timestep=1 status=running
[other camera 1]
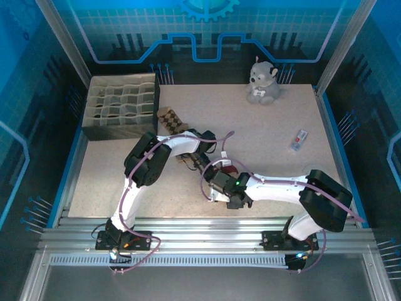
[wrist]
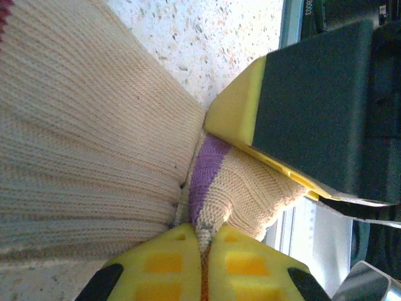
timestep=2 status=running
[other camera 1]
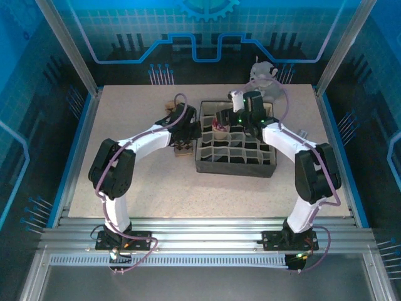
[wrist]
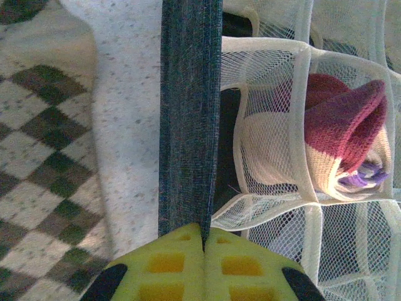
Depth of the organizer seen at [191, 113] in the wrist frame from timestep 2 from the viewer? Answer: 0.103 meters
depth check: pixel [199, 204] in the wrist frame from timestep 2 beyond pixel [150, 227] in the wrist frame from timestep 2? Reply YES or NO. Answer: NO
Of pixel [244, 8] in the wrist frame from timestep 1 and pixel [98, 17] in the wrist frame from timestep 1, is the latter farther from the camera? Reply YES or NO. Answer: NO
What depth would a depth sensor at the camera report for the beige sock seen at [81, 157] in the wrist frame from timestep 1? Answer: 0.080 meters
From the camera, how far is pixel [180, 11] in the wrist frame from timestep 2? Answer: 0.131 meters
